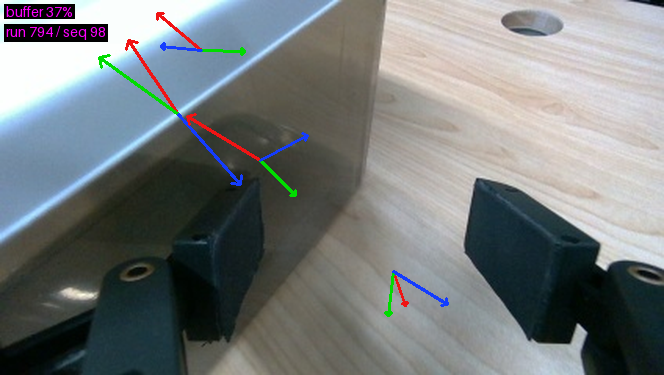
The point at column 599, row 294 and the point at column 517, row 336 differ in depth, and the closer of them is the point at column 599, row 294.
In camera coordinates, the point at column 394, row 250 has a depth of 17 centimeters.
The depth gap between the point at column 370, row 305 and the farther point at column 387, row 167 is 5 centimeters.
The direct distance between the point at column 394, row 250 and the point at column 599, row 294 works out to 10 centimeters.
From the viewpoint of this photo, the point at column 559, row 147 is 20 centimeters away.
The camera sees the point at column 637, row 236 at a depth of 16 centimeters.
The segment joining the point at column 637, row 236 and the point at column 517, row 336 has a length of 8 centimeters.
